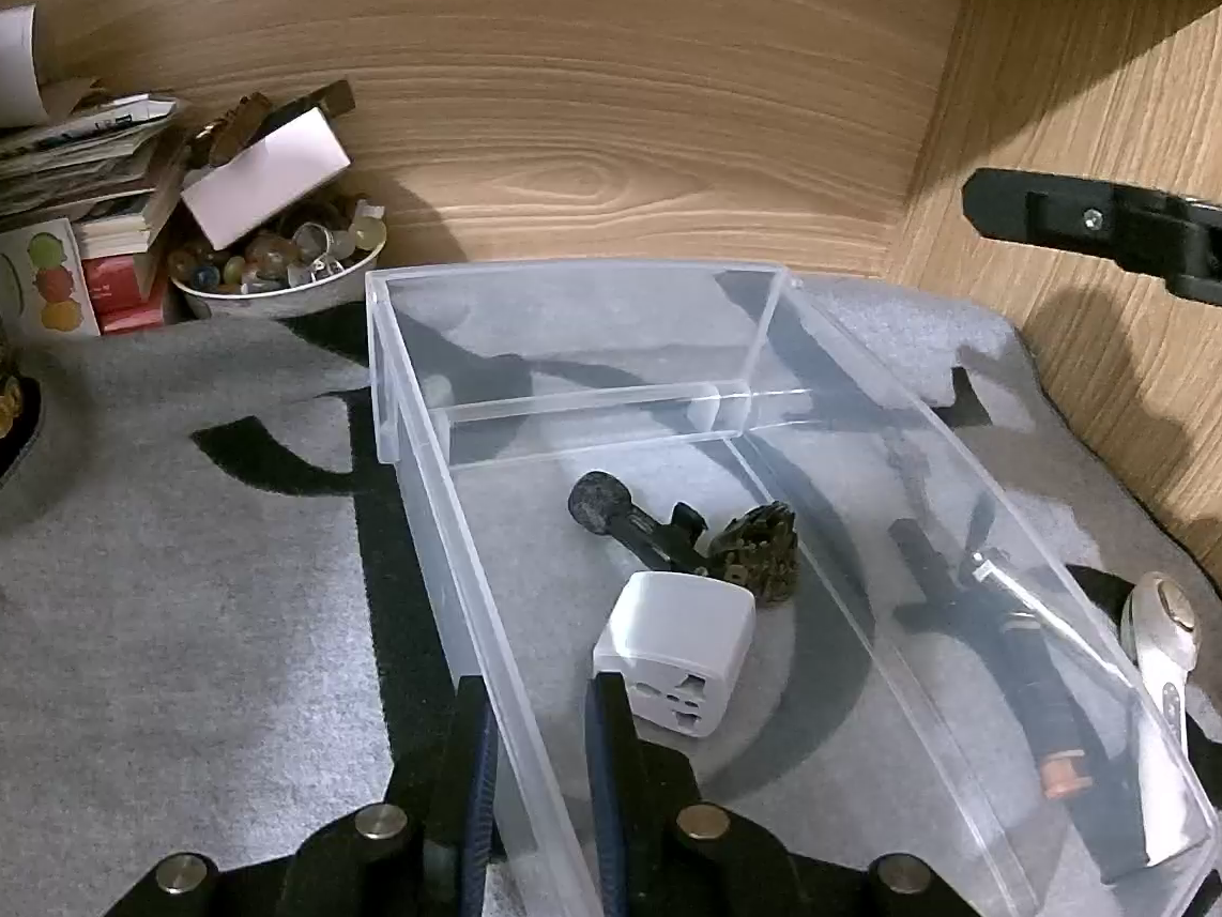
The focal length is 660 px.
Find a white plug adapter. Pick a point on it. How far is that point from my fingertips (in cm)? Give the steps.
Where the fingertips would meet: pixel (541, 704), depth ≈ 13.1 cm
White plug adapter: pixel (676, 651), depth ≈ 15.8 cm
Ahead = object depth - fingertip depth = 15.8 - 13.1 = 2.7 cm
Right of the fingertips ≈ 3.3 cm
Down from the fingertips ≈ -0.6 cm
Total distance = √(ahead² + right² + down²) = √(2.7² + 3.3² + (-0.6)²) = 4.3 cm
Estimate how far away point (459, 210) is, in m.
0.353
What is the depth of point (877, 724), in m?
0.188
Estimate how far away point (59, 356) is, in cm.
21.2
